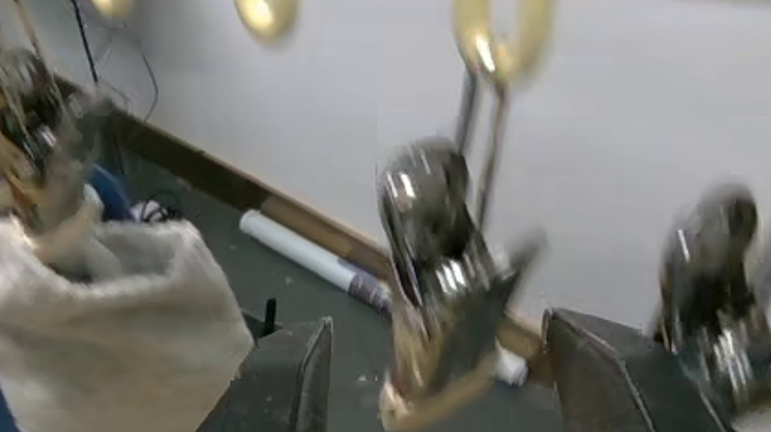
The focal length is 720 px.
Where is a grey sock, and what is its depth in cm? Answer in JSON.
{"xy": [113, 364], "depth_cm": 21.0}
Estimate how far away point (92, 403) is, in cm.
21.4
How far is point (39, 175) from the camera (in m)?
0.177
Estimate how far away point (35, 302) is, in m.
0.186
